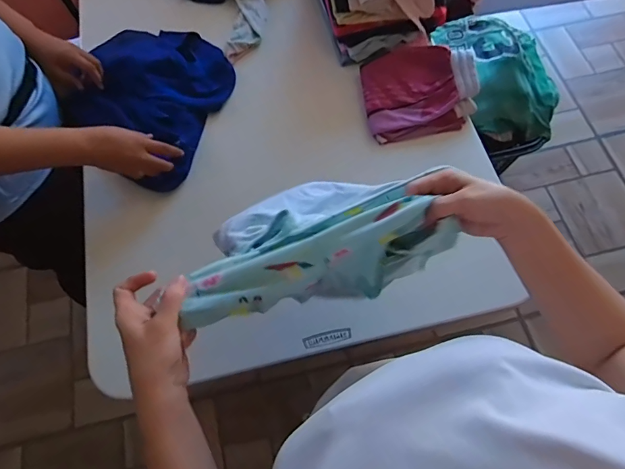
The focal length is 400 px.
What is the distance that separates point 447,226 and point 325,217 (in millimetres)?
124

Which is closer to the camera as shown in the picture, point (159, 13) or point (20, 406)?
point (159, 13)

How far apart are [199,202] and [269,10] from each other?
49.5 cm

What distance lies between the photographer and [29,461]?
1.196 m

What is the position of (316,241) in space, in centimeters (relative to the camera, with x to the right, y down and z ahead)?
(0.3, 0.6, 37.5)

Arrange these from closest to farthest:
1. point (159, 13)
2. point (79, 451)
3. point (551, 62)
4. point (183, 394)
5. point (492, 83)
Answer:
1. point (183, 394)
2. point (159, 13)
3. point (492, 83)
4. point (79, 451)
5. point (551, 62)

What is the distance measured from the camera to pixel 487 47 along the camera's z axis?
1.089 meters

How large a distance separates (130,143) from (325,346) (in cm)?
44.8

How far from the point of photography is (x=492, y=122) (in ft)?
3.572

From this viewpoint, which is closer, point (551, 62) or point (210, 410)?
point (210, 410)

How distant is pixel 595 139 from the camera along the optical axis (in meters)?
1.647

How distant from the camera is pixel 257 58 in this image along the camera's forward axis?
804 millimetres

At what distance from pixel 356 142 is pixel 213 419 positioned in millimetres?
973

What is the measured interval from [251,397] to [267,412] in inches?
2.59

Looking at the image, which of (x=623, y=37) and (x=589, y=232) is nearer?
(x=589, y=232)

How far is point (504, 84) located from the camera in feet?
3.472

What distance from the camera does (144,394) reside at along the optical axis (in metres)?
0.320

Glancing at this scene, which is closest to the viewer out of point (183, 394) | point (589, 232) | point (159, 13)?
point (183, 394)

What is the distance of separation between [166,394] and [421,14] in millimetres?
796

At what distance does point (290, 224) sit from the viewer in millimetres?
428

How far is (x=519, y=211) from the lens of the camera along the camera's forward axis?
386 millimetres

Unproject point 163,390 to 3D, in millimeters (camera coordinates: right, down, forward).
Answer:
(-122, 127, 323)

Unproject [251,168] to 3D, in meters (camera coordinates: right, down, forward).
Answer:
(-0.112, -0.120, 0.723)
